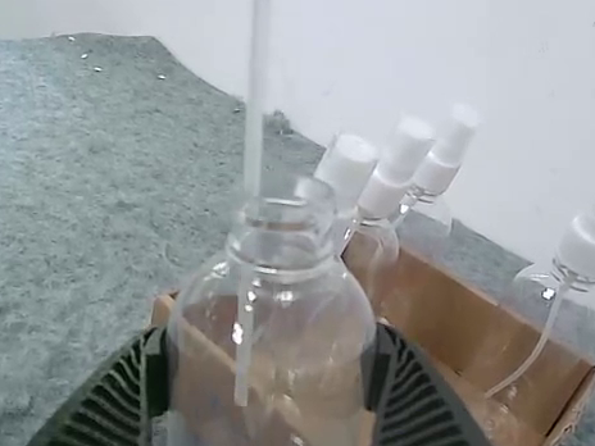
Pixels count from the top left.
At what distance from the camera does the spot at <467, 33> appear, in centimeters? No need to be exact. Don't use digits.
Forty-seven centimetres.
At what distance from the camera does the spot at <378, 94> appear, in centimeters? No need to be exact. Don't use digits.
Fifty-three centimetres.
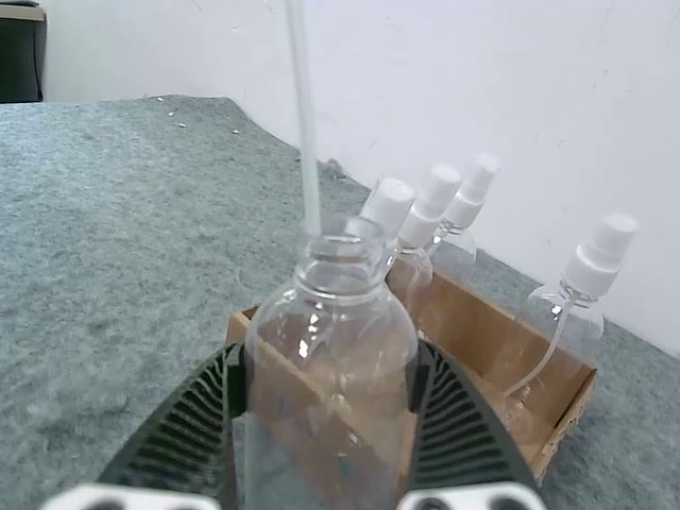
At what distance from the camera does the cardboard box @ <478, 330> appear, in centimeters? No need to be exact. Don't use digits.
Thirty-three centimetres.
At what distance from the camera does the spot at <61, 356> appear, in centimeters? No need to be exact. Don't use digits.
Twenty-seven centimetres.
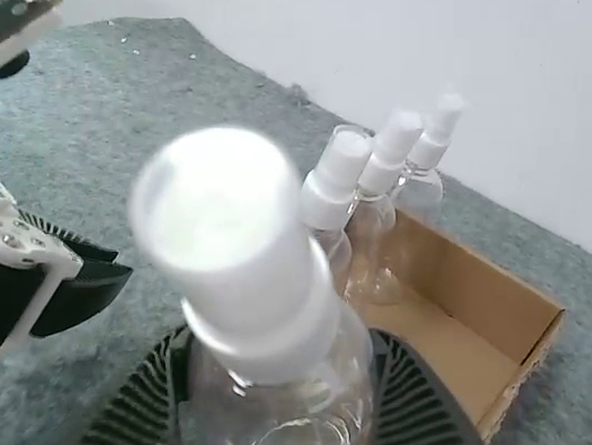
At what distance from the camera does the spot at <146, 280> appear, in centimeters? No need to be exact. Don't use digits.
Thirty-two centimetres.
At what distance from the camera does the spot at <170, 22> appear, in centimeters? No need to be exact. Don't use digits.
Seventy-two centimetres.
